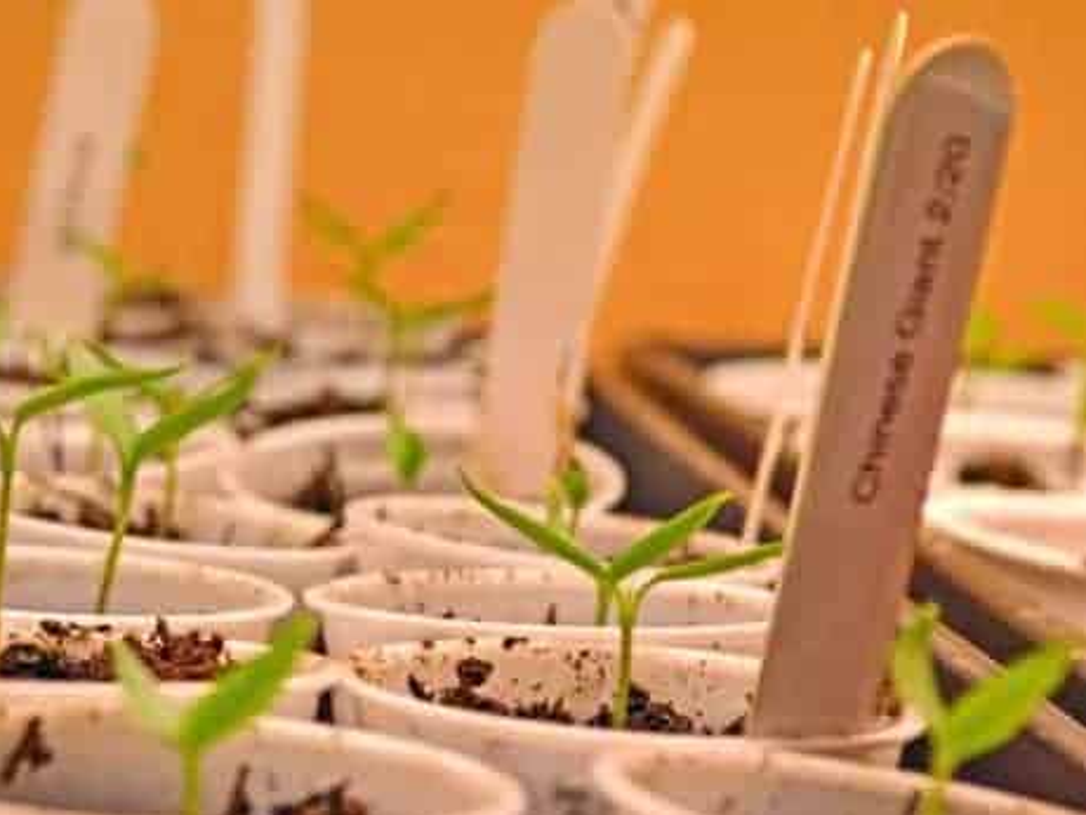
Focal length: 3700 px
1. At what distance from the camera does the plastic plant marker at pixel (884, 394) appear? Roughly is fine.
I'd say 43 centimetres.
